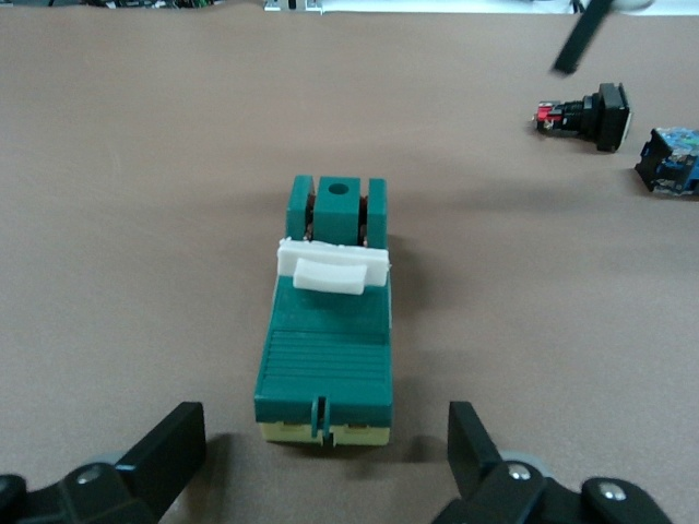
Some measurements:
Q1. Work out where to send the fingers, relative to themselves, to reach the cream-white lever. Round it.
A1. 0.00 m right, 0.06 m up, 0.02 m back

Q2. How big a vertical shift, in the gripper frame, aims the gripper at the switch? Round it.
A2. 0.03 m up

